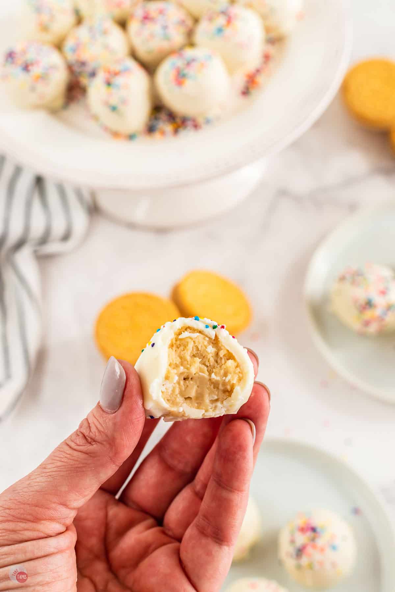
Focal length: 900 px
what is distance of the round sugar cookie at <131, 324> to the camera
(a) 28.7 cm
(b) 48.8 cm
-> b
